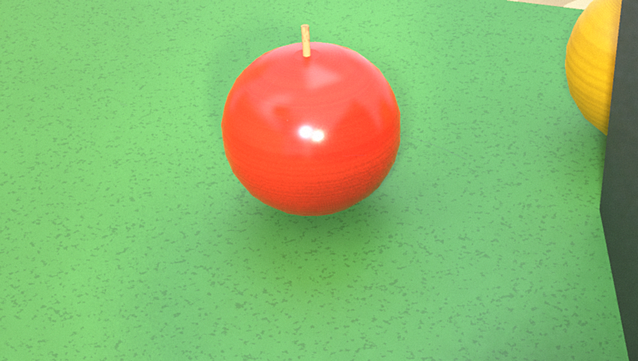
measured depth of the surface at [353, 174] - 356mm
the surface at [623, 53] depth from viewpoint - 332mm
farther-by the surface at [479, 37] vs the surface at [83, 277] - 127mm
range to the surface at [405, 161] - 408mm
